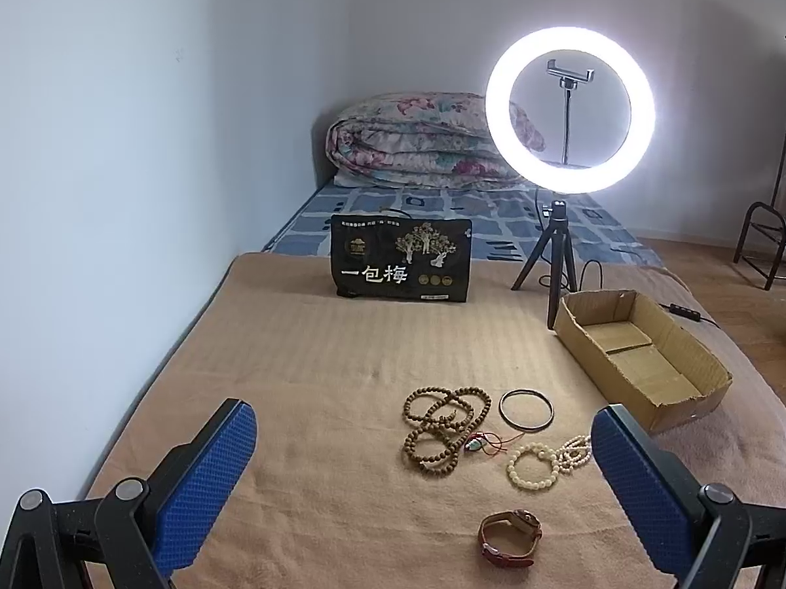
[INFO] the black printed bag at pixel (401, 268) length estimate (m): 0.237
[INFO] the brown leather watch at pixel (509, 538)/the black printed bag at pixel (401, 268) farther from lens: black printed bag
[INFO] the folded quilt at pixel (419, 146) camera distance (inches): 51.3
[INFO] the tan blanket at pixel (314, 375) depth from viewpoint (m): 0.519
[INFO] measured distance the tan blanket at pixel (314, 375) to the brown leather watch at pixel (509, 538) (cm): 32.2
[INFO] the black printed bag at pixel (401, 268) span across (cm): 14.3
